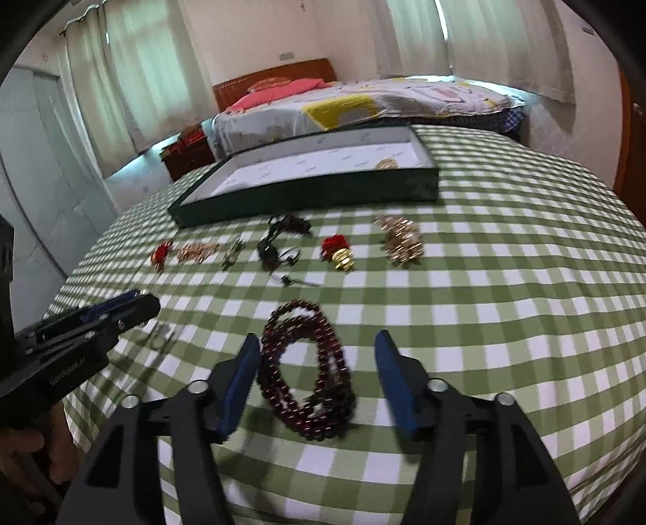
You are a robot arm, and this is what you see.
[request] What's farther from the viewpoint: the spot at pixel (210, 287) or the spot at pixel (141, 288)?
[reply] the spot at pixel (141, 288)
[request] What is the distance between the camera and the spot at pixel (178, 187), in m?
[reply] ~0.499 m
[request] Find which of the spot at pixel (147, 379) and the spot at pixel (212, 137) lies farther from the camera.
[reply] the spot at pixel (212, 137)
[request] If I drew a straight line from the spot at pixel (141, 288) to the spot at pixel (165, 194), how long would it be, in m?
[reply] ~0.393 m
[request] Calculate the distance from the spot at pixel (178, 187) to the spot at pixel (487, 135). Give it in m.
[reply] ~0.747 m
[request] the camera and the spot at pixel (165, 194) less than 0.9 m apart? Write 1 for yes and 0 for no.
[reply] 1
